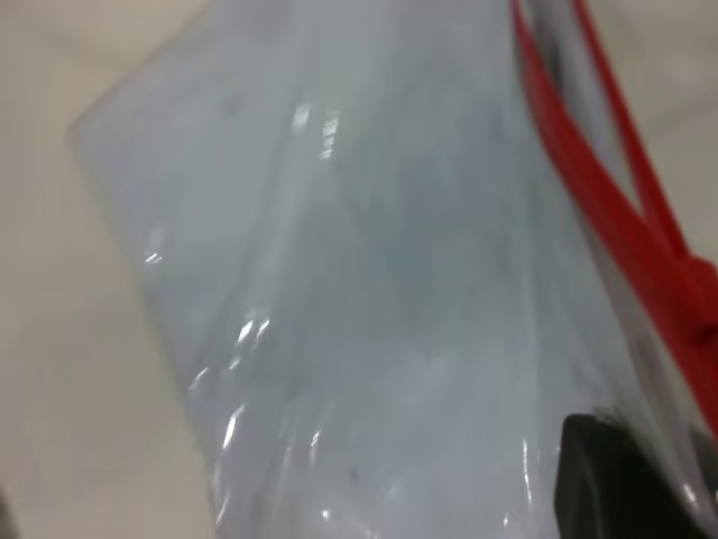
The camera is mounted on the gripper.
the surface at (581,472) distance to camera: 10.6 centimetres
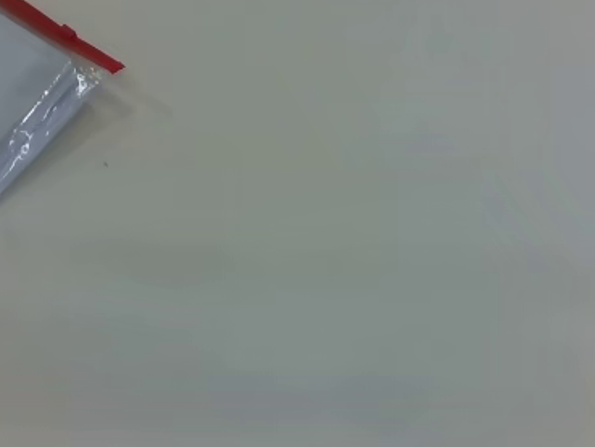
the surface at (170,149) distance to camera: 57.6 centimetres
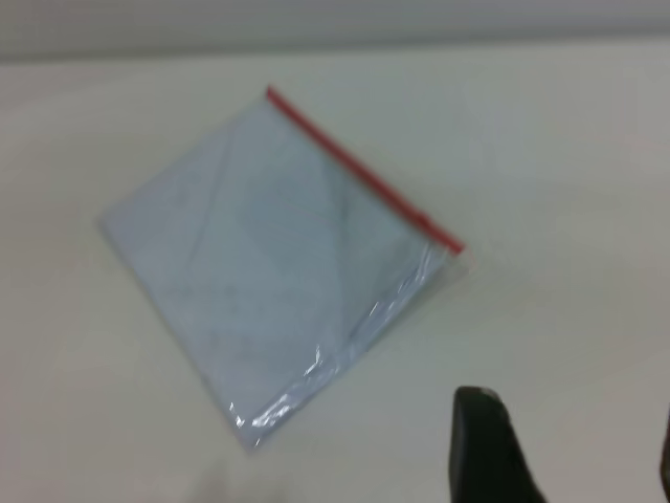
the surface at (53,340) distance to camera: 58.4 centimetres
